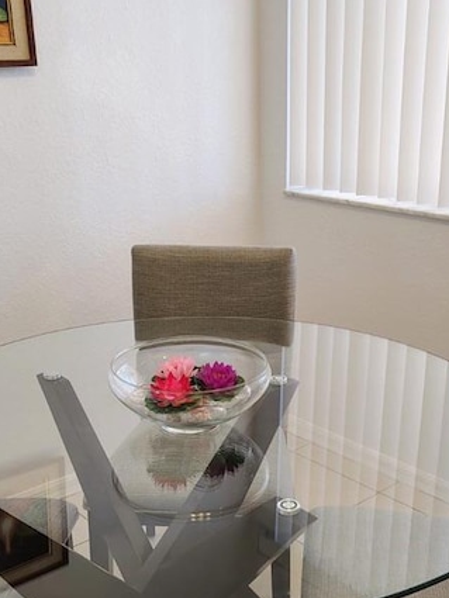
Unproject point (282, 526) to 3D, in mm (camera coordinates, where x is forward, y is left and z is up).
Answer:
(1385, -100, -394)

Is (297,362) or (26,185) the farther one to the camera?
(26,185)

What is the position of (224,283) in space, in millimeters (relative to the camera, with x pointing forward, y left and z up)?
(2338, 0, 45)

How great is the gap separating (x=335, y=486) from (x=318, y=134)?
1.72 m

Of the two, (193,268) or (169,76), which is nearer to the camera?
(193,268)

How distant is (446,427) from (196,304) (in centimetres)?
88

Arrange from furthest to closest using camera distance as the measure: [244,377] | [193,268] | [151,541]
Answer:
1. [193,268]
2. [244,377]
3. [151,541]

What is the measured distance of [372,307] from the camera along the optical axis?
2.87 m

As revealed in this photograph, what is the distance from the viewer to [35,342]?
2164 mm

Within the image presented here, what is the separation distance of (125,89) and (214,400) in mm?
1491

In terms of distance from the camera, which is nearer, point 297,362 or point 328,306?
point 297,362

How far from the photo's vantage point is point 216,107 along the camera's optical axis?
298cm

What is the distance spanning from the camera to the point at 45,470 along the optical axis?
5.13 feet

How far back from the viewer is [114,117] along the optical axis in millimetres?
2717

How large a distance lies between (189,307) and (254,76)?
1151 mm

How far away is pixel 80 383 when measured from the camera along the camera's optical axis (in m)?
1.92

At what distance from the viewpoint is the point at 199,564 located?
50.2 inches

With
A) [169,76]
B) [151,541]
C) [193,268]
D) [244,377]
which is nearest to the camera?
[151,541]

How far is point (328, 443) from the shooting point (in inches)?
66.0

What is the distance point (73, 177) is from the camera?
267cm

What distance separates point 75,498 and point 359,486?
21.1 inches

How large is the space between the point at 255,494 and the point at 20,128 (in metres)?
1.55

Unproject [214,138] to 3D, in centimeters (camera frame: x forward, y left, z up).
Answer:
(300, 4, 60)
